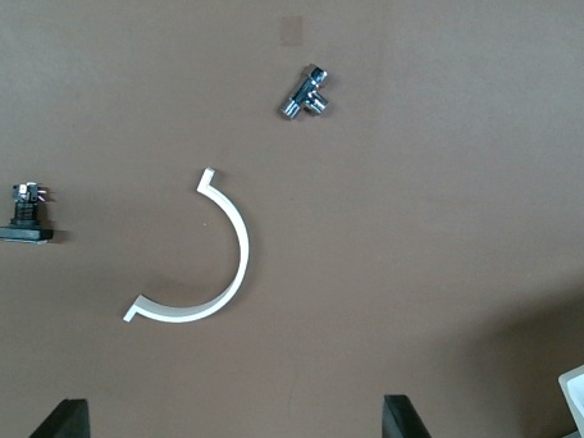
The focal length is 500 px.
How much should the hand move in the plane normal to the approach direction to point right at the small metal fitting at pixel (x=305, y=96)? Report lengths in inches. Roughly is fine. right 2 inches, up 6 inches
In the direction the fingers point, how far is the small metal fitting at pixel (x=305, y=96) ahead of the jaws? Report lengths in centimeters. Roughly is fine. approx. 36 centimeters
